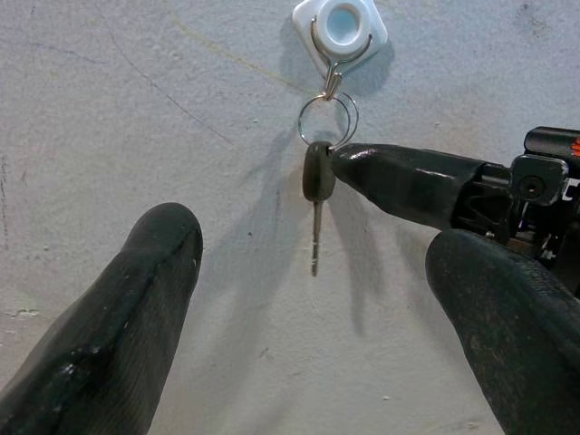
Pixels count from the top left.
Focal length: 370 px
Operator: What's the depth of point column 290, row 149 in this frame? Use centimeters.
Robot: 21.9
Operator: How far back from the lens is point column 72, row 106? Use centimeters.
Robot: 19.8
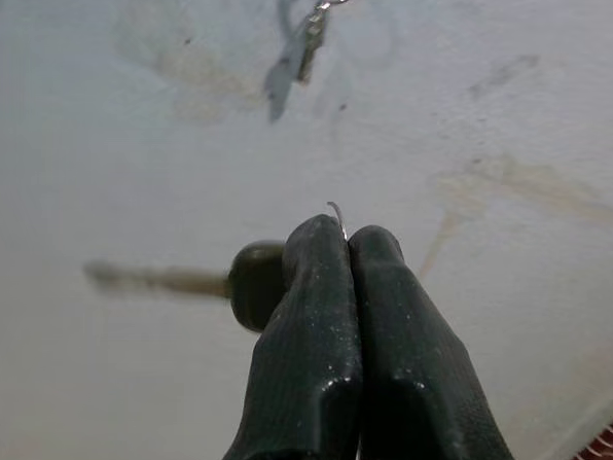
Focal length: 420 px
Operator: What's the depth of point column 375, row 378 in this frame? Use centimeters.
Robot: 5.9
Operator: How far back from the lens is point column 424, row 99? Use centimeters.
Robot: 31.0
